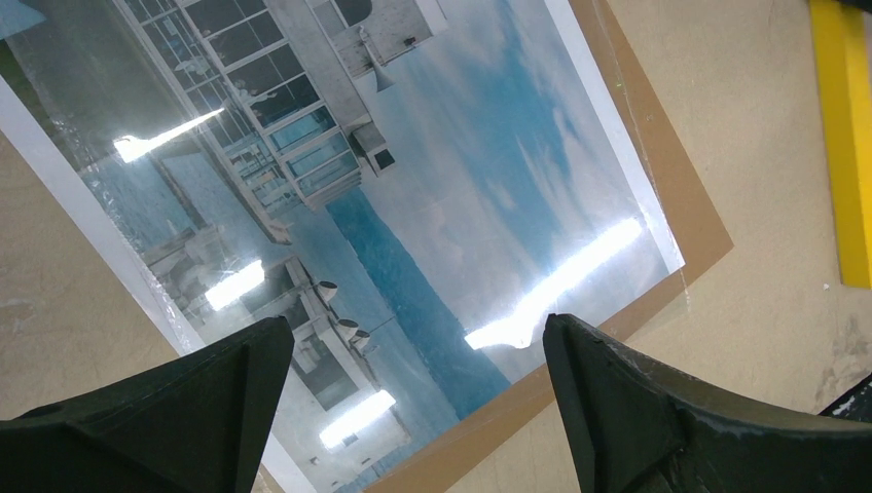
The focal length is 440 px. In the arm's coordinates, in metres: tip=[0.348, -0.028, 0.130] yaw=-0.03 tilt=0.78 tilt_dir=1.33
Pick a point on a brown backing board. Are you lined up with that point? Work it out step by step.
Brown backing board: at (446, 459)
Spot straight below the gripper: (387, 279)
Gap right in the picture: about 0.039 m
Gap up in the picture: about -0.119 m
Picture right, in the arm's axes = (cos(yaw), sin(yaw)) = (cos(-0.03), sin(-0.03)) = (1.000, -0.030)
Picture up, in the arm's axes = (-sin(yaw), cos(yaw)) = (0.030, 1.000)
Move = gap right * picture right + gap up * picture up = 0.039 * (1.000, -0.030) + (-0.119) * (0.030, 1.000) = (0.035, -0.120) m
Goal = tip + move = (0.348, -0.028) + (0.035, -0.120) = (0.383, -0.148) m
Distance to move = sqrt(0.035^2 + (-0.120)^2) = 0.125 m
Lined up (within 0.02 m)? 0.125 >= 0.02, so no
